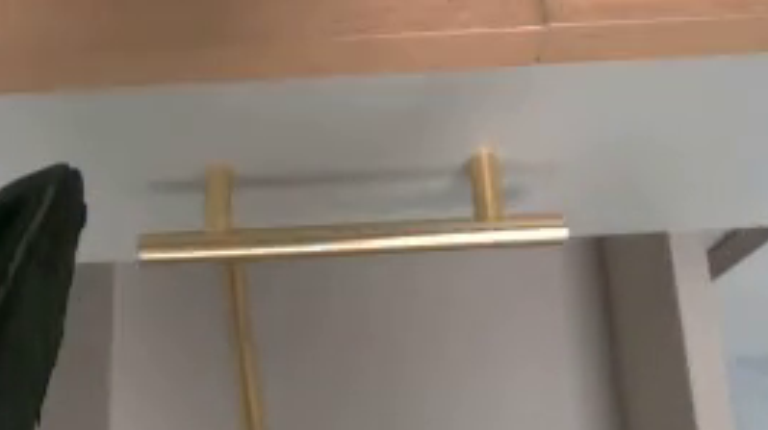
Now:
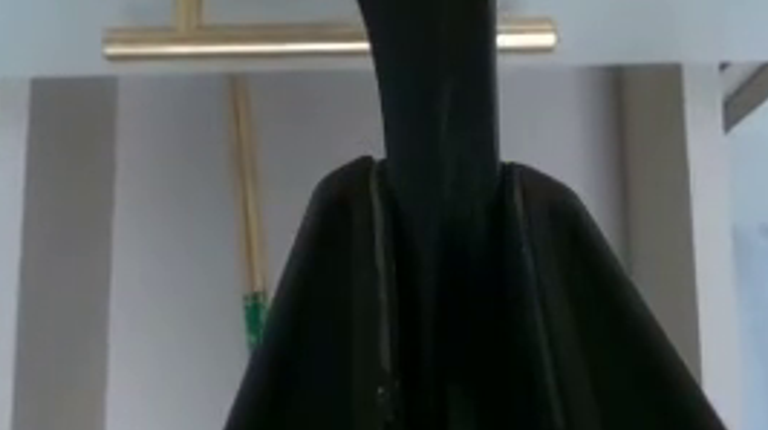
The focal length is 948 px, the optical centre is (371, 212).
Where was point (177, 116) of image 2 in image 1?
[175, 285]
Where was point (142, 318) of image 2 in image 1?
out of view
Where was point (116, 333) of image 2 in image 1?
out of view
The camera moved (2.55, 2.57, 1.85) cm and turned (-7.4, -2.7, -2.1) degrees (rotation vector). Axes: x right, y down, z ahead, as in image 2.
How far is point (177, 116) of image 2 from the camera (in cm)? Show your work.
In image 1: (175, 285)
Lens distortion: small
With the camera's turn undone = (175, 285) rotated by (7.4, 2.7, 2.1) degrees = (221, 156)
Shift in x = 221 − 177 = 44 px
Pixels from centre = 221 − 371 = -150 px
Depth = (focal length × move right − pixels from centre × move ahead) / shift = (948 × 2.55 − (-150) × 1.85) / 44 = (2417.4 − (-277.5)) / 44 = 2694.9 / 44 = 61.2 cm
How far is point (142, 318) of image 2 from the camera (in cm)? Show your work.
In image 1: out of view, so can't triangulate
Estimated depth ≈ 59.0 cm
